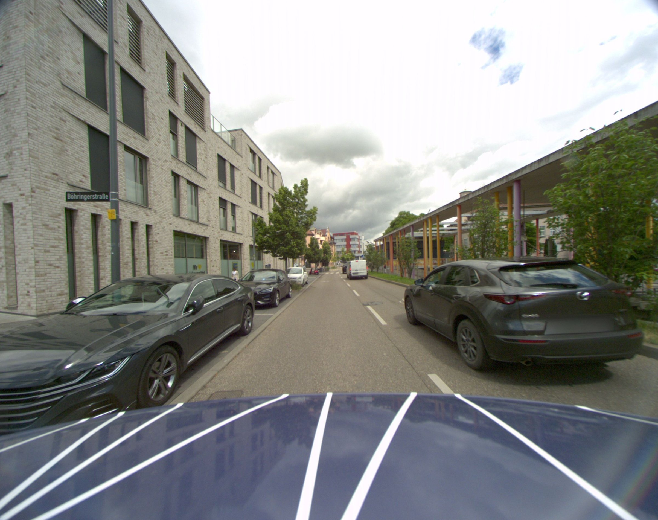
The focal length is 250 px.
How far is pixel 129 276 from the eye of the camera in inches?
433

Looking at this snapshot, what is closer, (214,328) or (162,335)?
(162,335)

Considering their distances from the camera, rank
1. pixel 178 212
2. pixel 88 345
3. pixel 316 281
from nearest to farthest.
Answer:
pixel 88 345 → pixel 178 212 → pixel 316 281

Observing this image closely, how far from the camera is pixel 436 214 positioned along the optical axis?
23.4 metres

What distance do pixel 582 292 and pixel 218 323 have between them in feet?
16.3

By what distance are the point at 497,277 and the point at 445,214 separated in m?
22.1

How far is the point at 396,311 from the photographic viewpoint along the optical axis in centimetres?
774

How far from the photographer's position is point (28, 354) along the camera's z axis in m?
2.37

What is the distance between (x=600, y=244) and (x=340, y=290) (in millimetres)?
10686

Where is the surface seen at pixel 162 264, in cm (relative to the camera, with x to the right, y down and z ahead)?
(-876, 22, 1310)

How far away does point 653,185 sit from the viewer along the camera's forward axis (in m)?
4.35

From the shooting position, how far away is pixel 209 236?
17937 mm

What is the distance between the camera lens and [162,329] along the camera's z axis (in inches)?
121

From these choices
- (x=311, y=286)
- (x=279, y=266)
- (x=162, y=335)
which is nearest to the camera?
(x=162, y=335)

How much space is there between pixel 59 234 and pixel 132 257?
323cm

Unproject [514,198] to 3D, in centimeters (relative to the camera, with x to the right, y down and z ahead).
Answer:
(976, -322, 1327)

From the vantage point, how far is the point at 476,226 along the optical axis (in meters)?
8.88

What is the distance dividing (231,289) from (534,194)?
62.0 ft

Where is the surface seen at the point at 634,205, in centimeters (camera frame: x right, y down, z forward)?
(526, -94, 432)

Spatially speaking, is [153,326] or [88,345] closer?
[88,345]

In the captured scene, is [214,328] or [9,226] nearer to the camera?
[214,328]

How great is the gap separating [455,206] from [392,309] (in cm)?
1499

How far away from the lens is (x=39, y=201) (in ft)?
25.7
